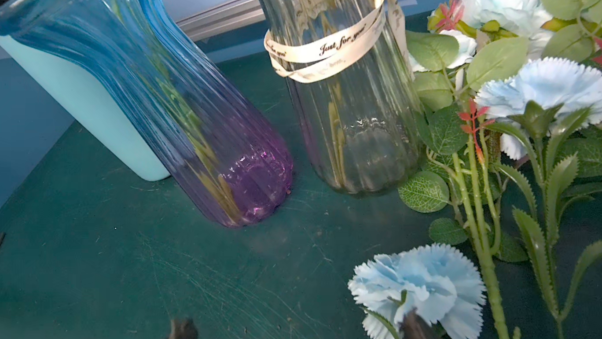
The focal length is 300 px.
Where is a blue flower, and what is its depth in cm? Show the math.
Location: (431, 272)
Endpoints: (354, 270), (483, 303)
Apparent size = √((483 − 354)² + (303 − 270)²) = 133 px
Physical size ≈ 7.4 cm
Depth = focal length × physical size / apparent size = 300 × 7.4 / 133 = 16.7 cm
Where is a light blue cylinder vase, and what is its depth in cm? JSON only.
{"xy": [65, 80], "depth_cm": 29.6}
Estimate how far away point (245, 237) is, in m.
0.297
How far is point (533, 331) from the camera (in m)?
0.170
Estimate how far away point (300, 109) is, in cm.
22.0
